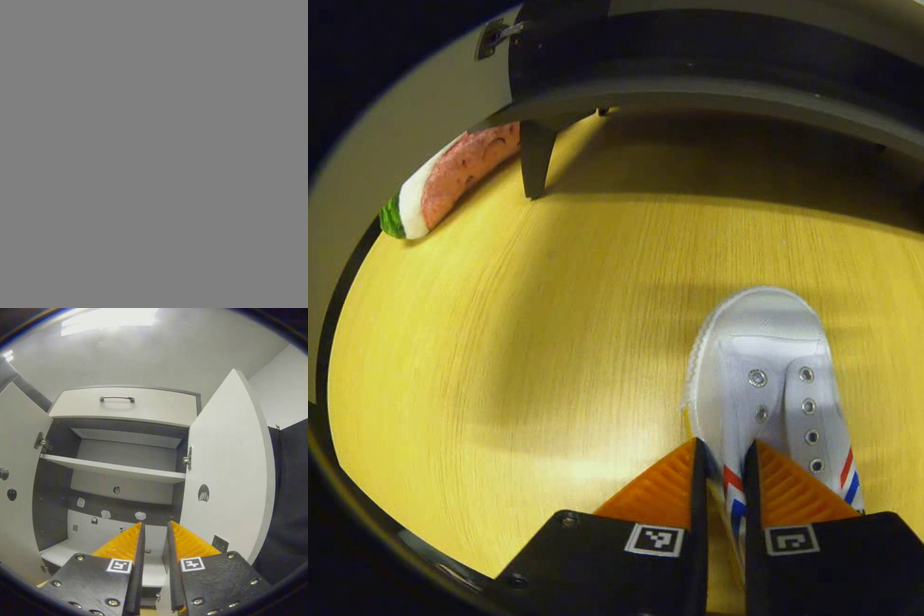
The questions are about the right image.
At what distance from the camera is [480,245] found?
0.980 ft

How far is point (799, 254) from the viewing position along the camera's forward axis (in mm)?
223

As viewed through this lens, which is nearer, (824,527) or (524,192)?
(824,527)

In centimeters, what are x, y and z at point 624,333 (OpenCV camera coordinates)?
(0.6, 2.1, 21.9)

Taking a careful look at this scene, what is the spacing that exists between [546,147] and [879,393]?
0.386m

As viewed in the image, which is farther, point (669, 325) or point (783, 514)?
point (669, 325)

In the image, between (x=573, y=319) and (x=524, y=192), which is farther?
(x=524, y=192)

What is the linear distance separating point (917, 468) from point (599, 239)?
0.359 m

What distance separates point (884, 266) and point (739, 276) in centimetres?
15.4

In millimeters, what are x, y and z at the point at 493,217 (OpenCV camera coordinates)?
(-150, -114, 317)

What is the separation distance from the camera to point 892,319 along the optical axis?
0.577 feet

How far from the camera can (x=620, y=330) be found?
220mm

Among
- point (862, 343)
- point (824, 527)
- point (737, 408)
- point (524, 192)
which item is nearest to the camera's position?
point (824, 527)

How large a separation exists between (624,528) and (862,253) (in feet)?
0.997

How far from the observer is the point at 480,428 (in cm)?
20.7

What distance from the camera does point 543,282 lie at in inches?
10.07

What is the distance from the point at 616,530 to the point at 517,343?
0.188 metres

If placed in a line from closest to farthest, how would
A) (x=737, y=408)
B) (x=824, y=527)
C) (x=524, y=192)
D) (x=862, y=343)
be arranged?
(x=824, y=527) → (x=737, y=408) → (x=862, y=343) → (x=524, y=192)

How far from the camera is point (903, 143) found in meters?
0.108

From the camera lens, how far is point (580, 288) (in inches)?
9.66

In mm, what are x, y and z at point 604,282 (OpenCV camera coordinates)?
(-10, -23, 243)

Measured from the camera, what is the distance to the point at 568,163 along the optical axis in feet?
1.114
